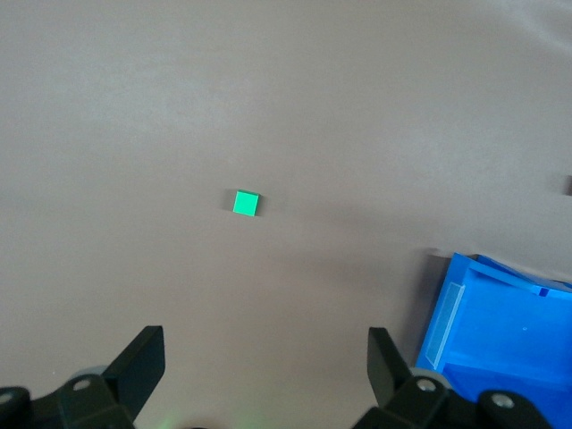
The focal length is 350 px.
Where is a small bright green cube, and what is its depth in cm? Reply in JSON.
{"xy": [247, 200], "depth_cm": 56.1}
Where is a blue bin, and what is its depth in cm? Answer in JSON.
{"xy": [499, 332], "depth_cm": 65.4}
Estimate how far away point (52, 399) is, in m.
0.10
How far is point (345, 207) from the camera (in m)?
0.60
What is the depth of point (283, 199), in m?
0.59
